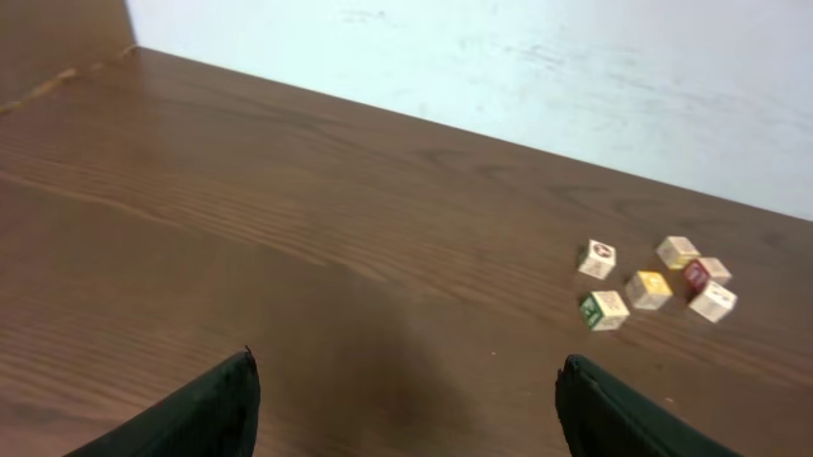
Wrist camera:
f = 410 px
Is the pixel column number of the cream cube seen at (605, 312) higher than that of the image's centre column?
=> Yes.
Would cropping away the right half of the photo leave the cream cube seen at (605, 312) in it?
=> No.
